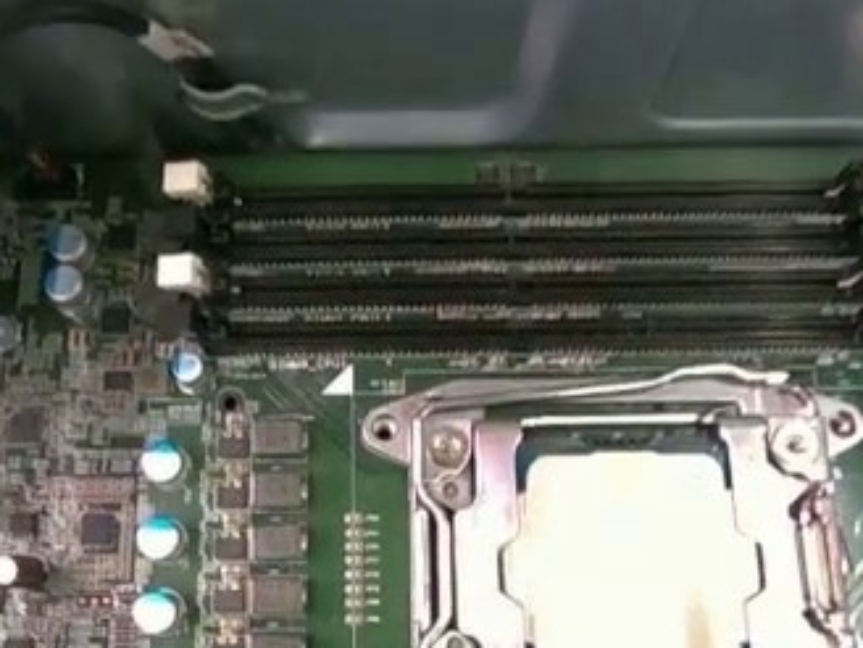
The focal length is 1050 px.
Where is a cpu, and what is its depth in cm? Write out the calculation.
Pixel: (638, 567)
Edge pixels: (502, 587), (752, 551)
Apparent span = sqrt((752 - 502)^2 + (587 - 551)^2) = 253 px
True span ≈ 4.9 cm
Depth = focal length * true span / apparent span = 1050 * 4.9 / 253 = 20.3 cm
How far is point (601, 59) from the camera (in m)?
0.203
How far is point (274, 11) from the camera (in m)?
0.189
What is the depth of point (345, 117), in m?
0.230
